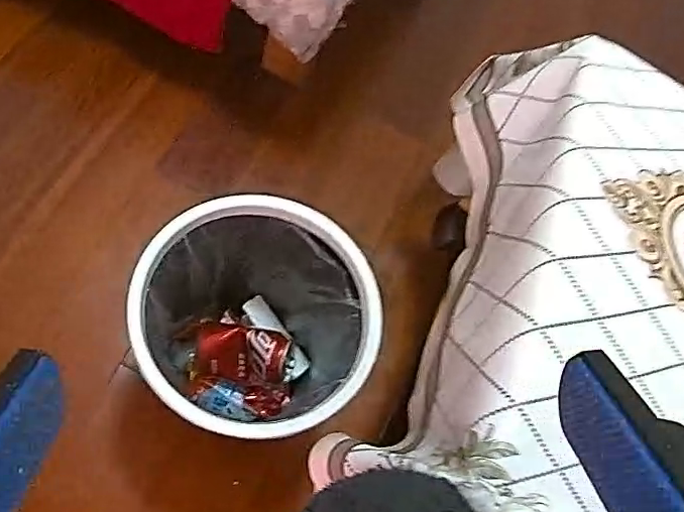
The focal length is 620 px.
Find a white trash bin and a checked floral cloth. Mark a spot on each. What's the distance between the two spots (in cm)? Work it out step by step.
White trash bin: pixel (161, 379), depth ≈ 52.6 cm
Checked floral cloth: pixel (656, 298), depth ≈ 48.1 cm
Difference across the image ≈ 44.7 cm
Depth difference = 52.6 − 48.1 = 4.5 cm
Straight-line distance = √(difference across the image² + depth difference²) = √(44.7² + 4.5²) = 44.9 cm
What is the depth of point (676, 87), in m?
0.646
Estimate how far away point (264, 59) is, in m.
1.063
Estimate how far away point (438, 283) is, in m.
0.935
